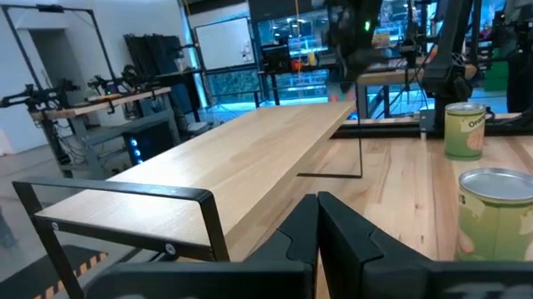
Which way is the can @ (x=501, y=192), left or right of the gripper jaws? right
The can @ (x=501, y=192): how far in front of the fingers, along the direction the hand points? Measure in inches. 5.7
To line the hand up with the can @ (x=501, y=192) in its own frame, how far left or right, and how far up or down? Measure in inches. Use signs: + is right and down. [7.4, 2.7]
